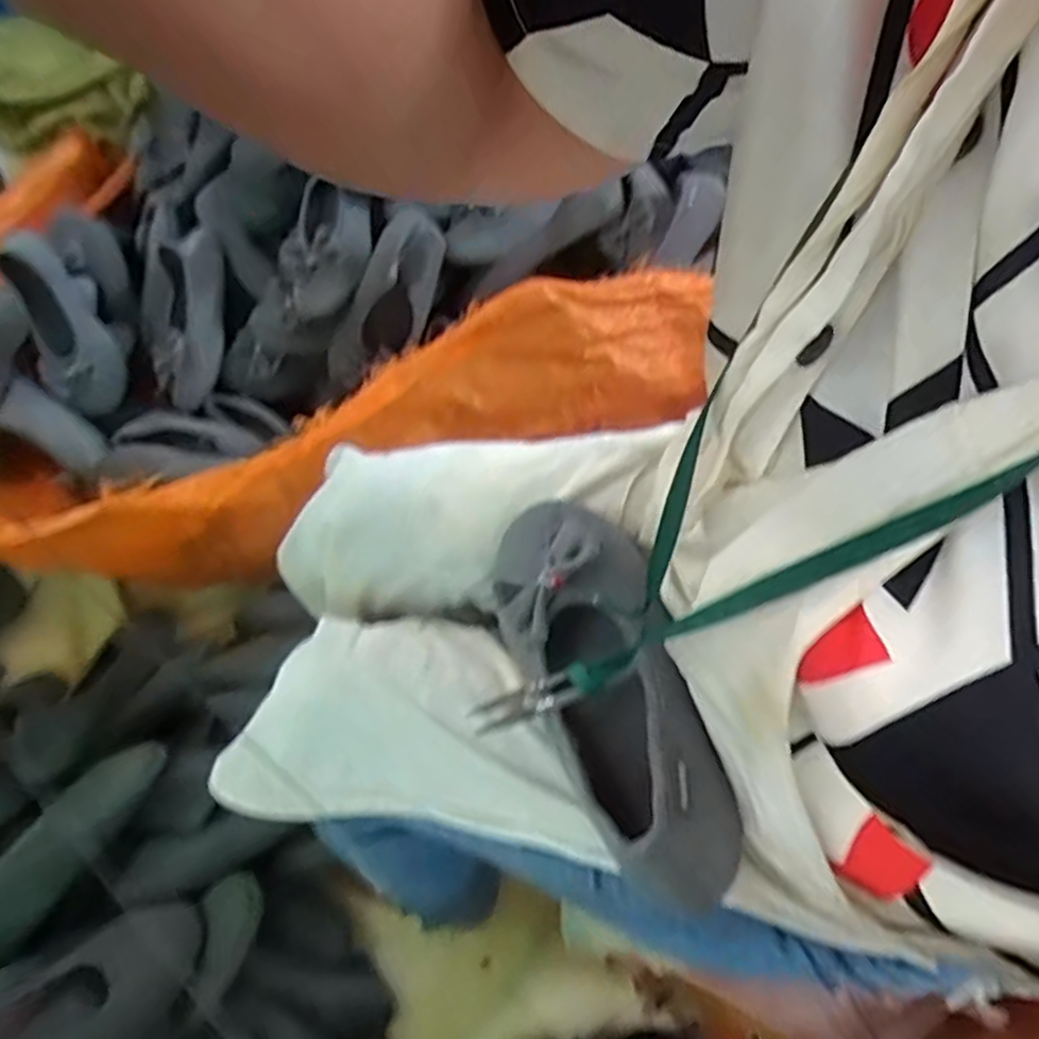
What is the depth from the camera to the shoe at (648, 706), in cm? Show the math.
Edges: (540, 504), (690, 910)
Physical span parallel to the image plane ≈ 24.0 cm
Span in the image = √((690 − 540)² + (910 − 504)²) = 433 px
Focal length ≈ 740 px
Depth = focal length × physical span / span in the image = 740 × 24.0 / 433 = 41.0 cm
